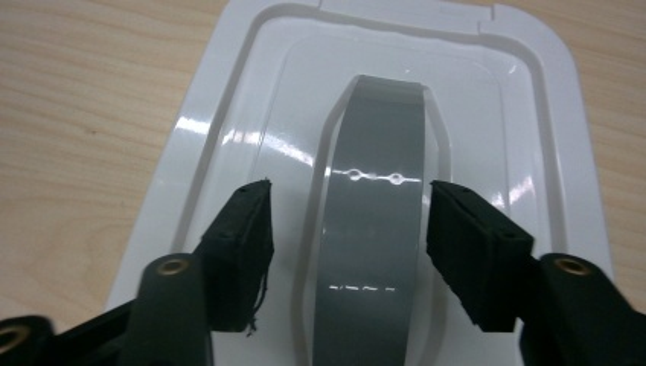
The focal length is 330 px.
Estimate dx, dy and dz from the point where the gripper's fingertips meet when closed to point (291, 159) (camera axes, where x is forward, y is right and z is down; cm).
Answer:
(2.5, -2.1, -1.8)

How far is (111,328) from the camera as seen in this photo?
0.204 feet

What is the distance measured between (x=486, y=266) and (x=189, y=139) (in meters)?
0.12

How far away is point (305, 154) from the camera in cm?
13.8

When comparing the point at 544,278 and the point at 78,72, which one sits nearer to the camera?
the point at 544,278

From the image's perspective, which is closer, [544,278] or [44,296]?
[544,278]

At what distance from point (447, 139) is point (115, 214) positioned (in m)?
0.14

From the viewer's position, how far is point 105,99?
0.487 ft

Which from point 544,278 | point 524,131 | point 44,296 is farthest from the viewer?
point 524,131

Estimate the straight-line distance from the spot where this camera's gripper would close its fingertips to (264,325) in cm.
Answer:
5.2

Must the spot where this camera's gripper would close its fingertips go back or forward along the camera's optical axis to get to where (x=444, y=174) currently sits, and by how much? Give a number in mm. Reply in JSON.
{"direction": "forward", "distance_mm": 29}

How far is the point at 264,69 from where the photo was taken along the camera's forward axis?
5.95 inches

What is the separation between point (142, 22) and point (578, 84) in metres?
0.21

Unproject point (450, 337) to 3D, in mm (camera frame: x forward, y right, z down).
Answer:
(118, 46, 55)

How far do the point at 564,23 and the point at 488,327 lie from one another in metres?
0.18

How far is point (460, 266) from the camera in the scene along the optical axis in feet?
0.26

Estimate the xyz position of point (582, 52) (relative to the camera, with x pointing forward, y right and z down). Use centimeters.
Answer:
(17.0, 13.6, -6.8)

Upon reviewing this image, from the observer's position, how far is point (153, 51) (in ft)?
0.52

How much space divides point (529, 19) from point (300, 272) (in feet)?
0.55

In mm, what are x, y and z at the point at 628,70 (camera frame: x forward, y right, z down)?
(167, 156, -57)

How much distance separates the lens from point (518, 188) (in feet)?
0.46

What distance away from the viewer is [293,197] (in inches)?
5.21

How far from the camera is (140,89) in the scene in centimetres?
15.1

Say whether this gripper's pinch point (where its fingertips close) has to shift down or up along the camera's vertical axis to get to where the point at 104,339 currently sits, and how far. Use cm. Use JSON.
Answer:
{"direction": "down", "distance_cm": 2.1}

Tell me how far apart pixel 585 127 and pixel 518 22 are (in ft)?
0.20

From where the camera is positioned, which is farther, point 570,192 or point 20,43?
point 20,43

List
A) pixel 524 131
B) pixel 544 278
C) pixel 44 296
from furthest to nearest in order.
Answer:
pixel 524 131 > pixel 44 296 > pixel 544 278
